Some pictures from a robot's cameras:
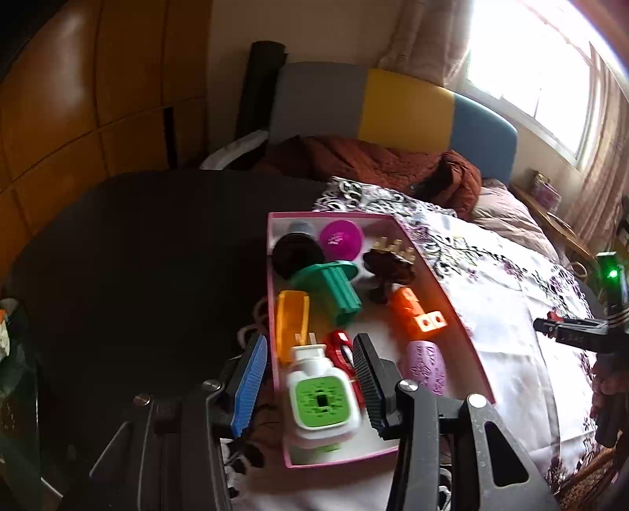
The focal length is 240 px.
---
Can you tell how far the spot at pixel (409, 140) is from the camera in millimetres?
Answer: 804
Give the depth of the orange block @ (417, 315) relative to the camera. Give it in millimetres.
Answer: 227
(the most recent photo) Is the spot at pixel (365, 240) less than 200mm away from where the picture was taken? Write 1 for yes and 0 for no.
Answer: 0
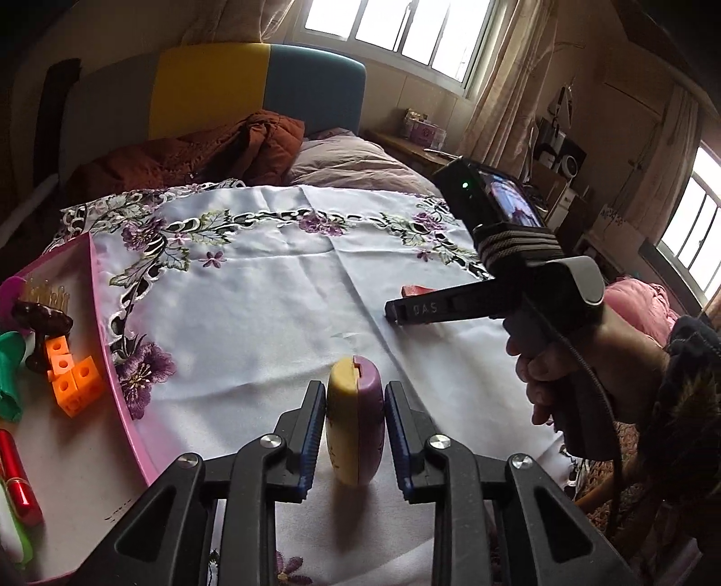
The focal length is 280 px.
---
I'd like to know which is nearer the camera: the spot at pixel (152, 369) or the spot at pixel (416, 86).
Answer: spot at pixel (152, 369)
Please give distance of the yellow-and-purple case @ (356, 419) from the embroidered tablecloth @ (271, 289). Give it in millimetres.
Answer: 170
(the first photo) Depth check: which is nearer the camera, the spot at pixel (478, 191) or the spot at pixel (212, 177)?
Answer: spot at pixel (212, 177)
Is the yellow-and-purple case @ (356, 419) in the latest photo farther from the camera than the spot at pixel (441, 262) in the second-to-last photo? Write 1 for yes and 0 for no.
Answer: 0
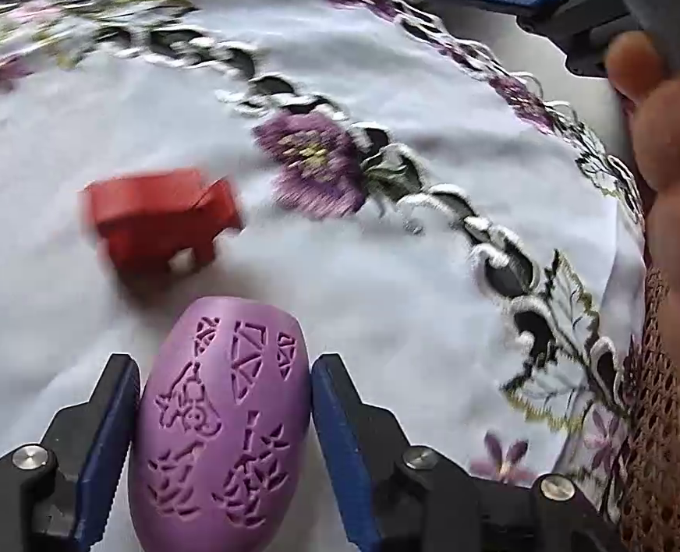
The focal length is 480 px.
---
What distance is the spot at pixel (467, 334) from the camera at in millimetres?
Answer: 179
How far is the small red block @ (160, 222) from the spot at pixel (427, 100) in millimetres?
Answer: 184
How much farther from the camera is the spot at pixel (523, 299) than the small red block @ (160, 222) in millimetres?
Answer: 70
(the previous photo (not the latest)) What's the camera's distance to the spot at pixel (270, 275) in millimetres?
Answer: 256
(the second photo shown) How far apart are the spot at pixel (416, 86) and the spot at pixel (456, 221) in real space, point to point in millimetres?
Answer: 1182
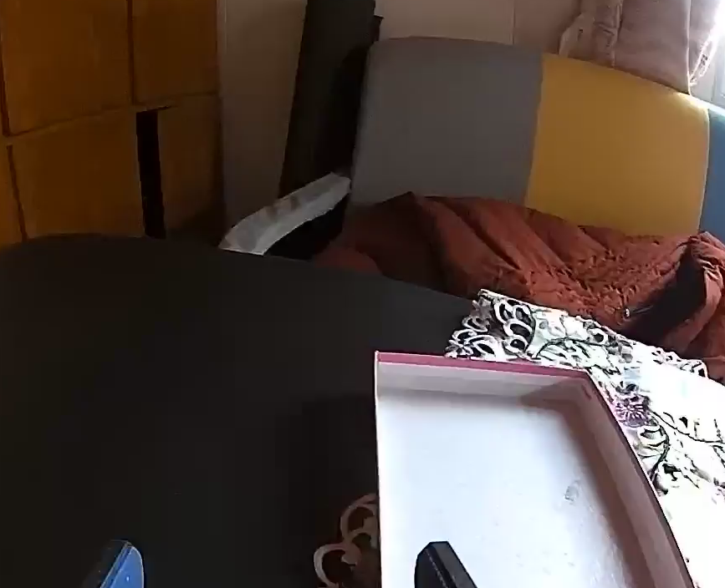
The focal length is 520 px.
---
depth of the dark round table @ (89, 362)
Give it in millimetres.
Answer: 414
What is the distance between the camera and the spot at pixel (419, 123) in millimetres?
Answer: 1070
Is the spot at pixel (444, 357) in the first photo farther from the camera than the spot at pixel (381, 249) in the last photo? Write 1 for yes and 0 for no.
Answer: 0
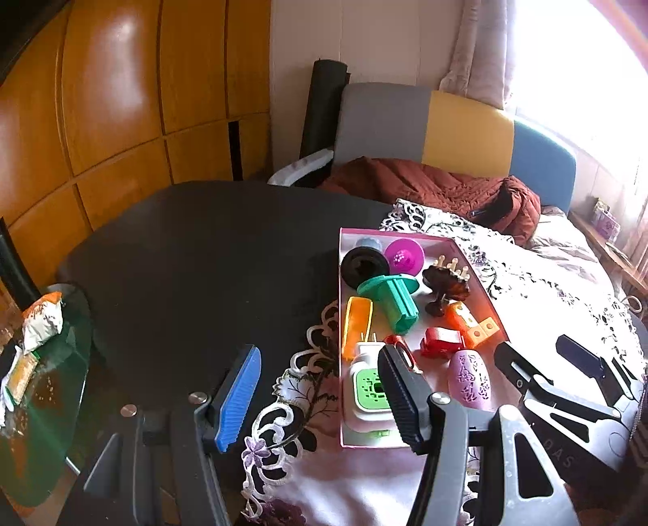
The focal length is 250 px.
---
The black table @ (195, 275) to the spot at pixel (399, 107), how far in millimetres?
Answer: 991
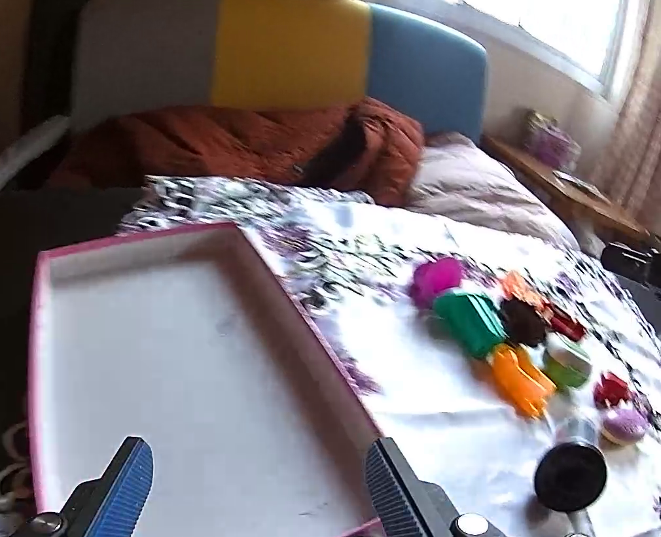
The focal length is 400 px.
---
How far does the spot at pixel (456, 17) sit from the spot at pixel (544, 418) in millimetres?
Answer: 1395
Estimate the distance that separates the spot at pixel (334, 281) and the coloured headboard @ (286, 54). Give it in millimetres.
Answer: 772
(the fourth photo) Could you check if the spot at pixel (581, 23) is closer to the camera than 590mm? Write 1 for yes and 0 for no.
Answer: 0
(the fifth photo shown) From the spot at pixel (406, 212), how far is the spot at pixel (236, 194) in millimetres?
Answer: 404
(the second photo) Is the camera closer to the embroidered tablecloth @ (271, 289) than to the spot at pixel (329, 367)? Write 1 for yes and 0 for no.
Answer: 0
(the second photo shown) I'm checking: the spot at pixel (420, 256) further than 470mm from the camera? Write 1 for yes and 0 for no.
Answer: 0
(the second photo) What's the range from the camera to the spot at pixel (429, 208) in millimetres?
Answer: 515
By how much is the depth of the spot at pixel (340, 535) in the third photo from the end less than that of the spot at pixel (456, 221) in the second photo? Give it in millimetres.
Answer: 234
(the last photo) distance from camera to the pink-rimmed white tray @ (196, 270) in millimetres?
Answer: 356
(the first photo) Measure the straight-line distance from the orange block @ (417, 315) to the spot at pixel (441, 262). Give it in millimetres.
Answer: 154
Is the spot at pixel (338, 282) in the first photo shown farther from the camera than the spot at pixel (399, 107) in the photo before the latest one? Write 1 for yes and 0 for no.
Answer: 0
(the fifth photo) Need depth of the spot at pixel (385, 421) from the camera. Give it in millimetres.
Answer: 152
